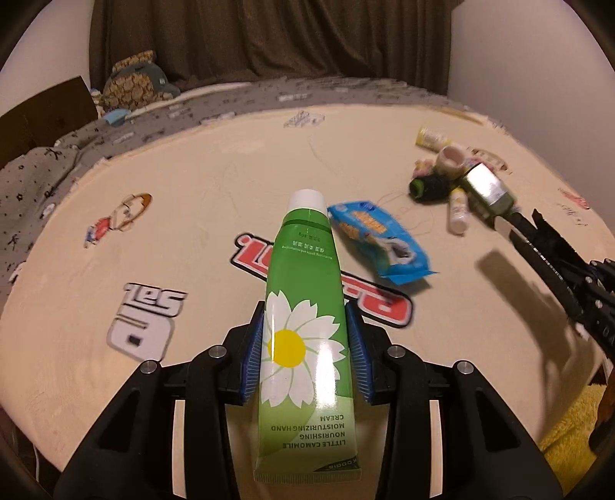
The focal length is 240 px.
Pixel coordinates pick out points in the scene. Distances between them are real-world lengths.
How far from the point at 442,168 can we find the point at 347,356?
22.7cm

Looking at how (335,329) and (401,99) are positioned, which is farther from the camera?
(401,99)

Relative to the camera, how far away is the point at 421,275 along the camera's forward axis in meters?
0.145

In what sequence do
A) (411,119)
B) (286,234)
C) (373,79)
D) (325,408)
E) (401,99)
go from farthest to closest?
(373,79), (401,99), (411,119), (286,234), (325,408)

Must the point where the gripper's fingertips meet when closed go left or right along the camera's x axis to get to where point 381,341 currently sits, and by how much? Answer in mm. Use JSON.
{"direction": "right", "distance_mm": 29}

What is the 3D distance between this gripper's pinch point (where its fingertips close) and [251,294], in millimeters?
46

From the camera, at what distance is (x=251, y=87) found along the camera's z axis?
2.651 feet

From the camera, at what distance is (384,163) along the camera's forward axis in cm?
28.1

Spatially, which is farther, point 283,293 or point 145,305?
point 145,305

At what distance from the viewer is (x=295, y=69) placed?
44.00 inches

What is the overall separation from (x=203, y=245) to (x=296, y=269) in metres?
0.115

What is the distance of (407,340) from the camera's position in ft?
0.420

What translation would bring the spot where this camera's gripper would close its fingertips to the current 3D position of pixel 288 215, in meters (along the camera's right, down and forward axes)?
(-0.012, -0.055, 0.013)

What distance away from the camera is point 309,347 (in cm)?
9.4

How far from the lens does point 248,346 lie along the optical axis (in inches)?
3.22

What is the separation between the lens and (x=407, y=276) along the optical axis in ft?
0.468

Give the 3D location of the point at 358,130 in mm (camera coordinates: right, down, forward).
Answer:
(86, -201, 365)

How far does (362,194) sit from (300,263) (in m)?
0.142

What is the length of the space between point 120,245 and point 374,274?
0.861 ft

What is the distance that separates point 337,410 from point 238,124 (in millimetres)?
490

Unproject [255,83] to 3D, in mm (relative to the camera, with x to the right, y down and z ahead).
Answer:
(-240, -754, 881)

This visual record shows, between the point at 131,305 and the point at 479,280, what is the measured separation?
28.3 cm

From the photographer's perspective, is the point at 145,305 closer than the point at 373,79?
Yes

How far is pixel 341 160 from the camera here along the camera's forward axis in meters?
0.287

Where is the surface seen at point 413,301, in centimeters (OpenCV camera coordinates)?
(7.2, 3.7, 14.7)

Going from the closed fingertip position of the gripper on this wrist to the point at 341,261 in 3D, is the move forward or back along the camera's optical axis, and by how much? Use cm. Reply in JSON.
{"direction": "forward", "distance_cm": 4.4}

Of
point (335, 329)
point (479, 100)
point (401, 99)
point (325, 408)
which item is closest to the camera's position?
point (325, 408)
